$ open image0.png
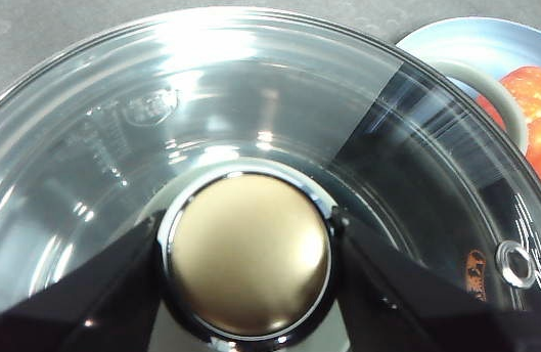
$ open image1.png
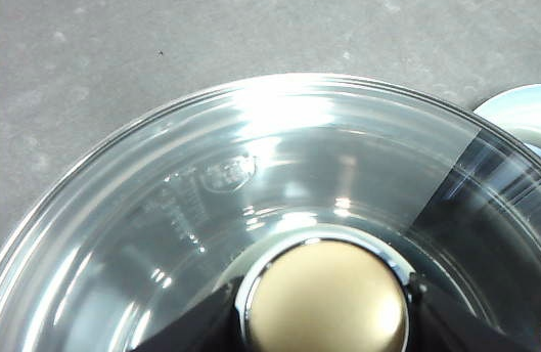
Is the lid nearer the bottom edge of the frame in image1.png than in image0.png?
yes
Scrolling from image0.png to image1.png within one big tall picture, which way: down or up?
up
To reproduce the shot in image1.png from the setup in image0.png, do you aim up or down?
up
